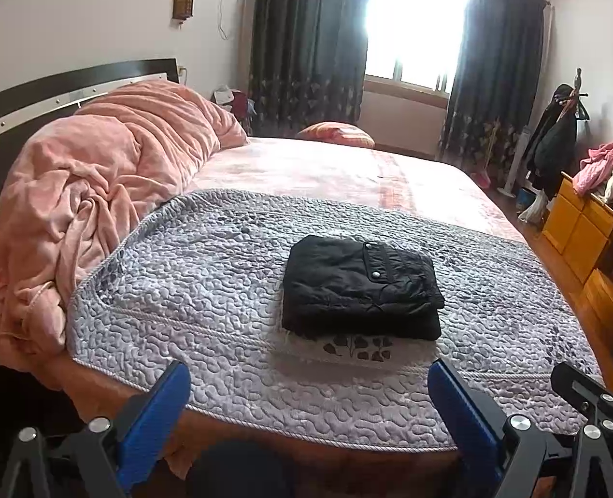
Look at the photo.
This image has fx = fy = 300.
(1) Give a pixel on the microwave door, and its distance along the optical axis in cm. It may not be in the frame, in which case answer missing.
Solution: missing
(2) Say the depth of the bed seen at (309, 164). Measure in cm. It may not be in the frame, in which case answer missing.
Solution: 138.0 centimeters.
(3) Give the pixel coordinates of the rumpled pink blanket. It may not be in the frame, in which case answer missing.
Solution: (81, 202)
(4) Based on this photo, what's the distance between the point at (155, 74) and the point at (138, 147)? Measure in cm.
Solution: My estimate is 119.7 centimeters.
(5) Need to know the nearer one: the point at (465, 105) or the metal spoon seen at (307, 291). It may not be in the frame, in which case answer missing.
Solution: missing
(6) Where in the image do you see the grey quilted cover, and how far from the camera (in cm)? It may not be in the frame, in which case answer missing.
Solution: (193, 284), 63.6 centimeters
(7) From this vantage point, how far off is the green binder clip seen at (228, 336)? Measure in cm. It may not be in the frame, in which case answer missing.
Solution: missing
